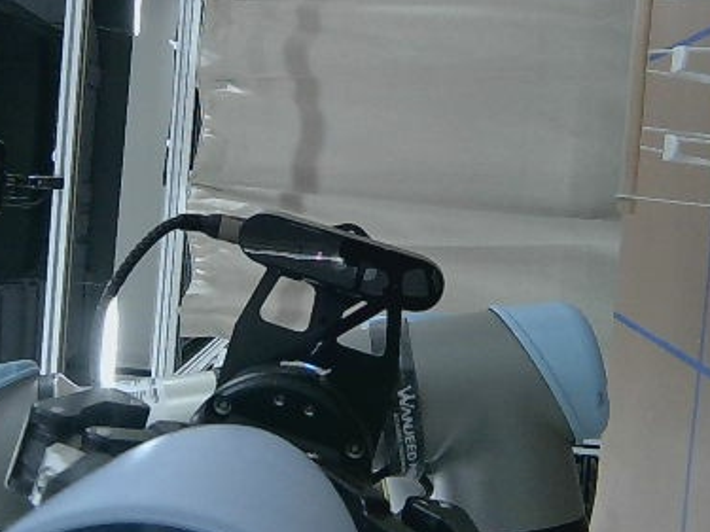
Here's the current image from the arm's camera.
(1) How far is the point at 661,515 from where the picture was taken in meters? Round it. Number only.
Solution: 1.1
(2) i need the depth for the point at 254,8
Report lengths in meters. Round it. Number only.
Solution: 2.0
(3) Is the point at 671,80 further away from the camera than the point at 612,250?
Solution: No
(4) How far would I have to move to get from the point at 328,247 to the point at 661,515 in a straight line in meters? Round it. Number only.
Solution: 0.9
(5) For the point at 328,247 and the point at 194,101, which is farther from the camera?
Solution: point at 194,101
